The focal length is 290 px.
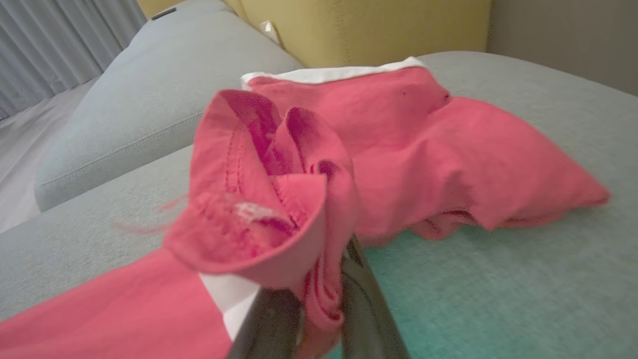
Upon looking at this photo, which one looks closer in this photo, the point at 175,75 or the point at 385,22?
the point at 385,22

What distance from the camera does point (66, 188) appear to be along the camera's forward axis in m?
0.474

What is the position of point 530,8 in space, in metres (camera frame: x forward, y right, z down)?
(0.465, 0.335, -0.271)

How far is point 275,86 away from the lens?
0.189 m

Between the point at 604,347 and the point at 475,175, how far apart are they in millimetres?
81

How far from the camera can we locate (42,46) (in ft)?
9.178

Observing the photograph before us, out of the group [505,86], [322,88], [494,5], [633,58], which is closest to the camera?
[322,88]

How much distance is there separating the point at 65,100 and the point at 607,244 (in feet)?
11.927

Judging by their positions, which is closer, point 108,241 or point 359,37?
point 108,241

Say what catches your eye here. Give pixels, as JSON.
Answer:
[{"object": "garment", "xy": [410, 143]}]

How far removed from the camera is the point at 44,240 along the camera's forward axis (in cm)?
24.5

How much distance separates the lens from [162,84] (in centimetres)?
58.8

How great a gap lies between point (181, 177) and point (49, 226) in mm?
140

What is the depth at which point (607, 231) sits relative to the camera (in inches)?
5.31

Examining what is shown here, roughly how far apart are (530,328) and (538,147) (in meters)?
0.086

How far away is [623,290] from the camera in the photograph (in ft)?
0.373

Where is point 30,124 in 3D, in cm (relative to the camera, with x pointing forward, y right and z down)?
(234.6, -242.4, -46.5)

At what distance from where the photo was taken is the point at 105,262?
193 mm
